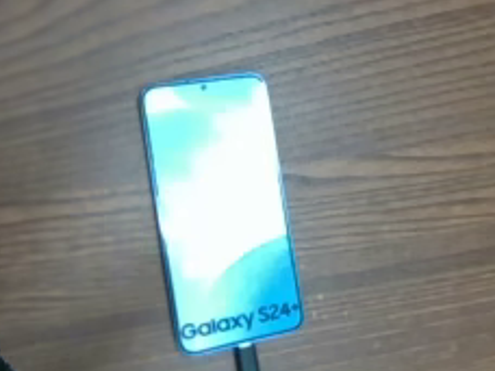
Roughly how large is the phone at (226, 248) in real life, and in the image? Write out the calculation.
True size ≈ 15.7 cm
Edges: (201, 80), (241, 341)
Size in pixels = √((241 − 201)² + (341 − 80)²) = 264 px
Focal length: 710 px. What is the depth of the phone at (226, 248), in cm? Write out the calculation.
Distance = focal length × true size / size in pixels = 710 × 15.7 / 264 = 42.2 cm
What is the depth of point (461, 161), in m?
0.485
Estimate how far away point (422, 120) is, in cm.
47.9
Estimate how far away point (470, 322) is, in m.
0.471
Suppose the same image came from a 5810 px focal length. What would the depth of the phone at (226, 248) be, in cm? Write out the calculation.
Distance = focal length × true size / size in pixels = 5810 × 15.7 / 264 = 345.5 cm
